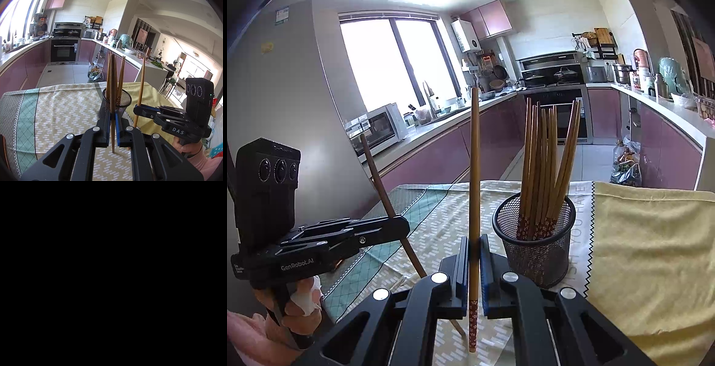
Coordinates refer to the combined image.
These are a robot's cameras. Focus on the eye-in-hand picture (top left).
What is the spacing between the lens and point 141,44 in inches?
132.87

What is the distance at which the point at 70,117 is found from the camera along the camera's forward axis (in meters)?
0.246

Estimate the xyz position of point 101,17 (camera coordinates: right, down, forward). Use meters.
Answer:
(-0.341, -2.353, 2.035)

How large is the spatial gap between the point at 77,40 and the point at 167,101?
7.663 feet

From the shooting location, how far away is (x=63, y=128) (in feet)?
0.684

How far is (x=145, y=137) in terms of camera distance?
0.231 ft

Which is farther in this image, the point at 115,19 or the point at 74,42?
the point at 74,42

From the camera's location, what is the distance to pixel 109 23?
1834 mm

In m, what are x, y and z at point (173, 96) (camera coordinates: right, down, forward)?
(2.858, 0.275, 3.236)

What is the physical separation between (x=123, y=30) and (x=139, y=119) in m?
1.916

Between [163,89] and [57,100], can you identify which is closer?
[57,100]

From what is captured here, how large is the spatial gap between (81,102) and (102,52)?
159.4cm

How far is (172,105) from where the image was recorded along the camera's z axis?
463 mm

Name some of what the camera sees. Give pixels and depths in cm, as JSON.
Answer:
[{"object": "plain brown chopstick", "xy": [112, 89], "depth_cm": 11.4}, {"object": "patterned tablecloth", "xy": [62, 111], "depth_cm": 25.4}]

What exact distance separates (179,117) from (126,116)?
20.8cm

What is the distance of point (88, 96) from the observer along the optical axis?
35.4 centimetres

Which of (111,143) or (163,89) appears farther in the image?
(163,89)

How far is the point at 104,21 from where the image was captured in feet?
6.807
